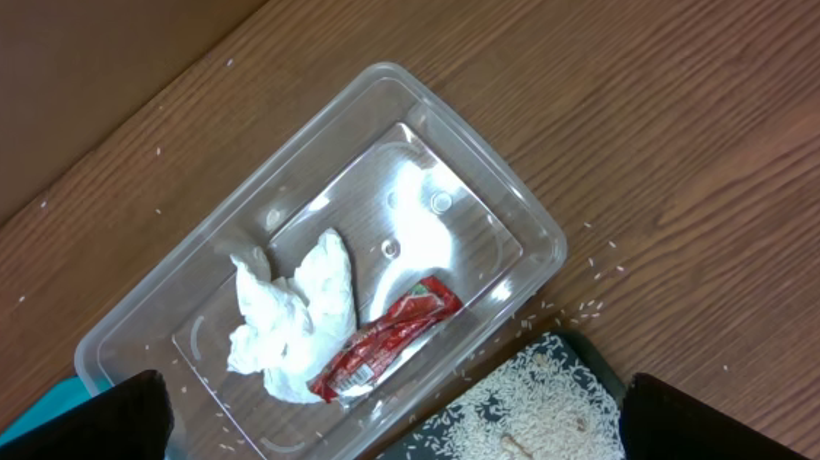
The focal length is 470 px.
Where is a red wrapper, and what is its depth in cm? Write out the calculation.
Position in the image: (428, 304)
Endpoints: (318, 395), (446, 288)
Apparent span = √((446 - 318)² + (395 - 288)²) = 167 px
Real span ≈ 13.1 cm
Depth = focal length × real span / apparent span = 470 × 13.1 / 167 = 36.9 cm
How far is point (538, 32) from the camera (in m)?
0.424
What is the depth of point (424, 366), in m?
0.394
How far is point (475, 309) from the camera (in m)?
0.395
